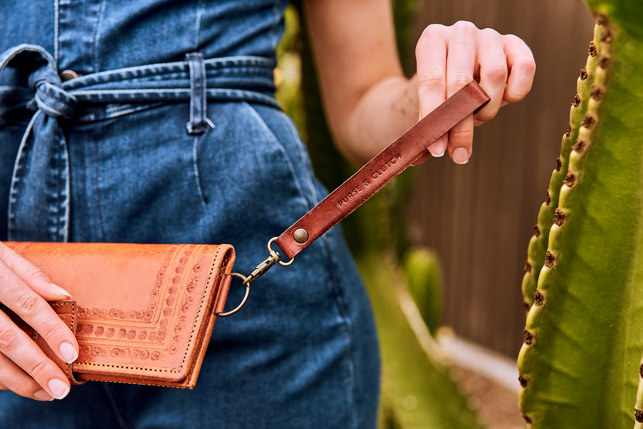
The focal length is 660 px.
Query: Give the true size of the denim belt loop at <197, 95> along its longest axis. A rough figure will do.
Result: 0.06m
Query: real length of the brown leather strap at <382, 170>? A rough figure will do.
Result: 0.16m
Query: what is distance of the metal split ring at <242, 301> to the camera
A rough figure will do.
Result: 0.45m
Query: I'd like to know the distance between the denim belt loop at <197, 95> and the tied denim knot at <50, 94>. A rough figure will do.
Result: 0.10m
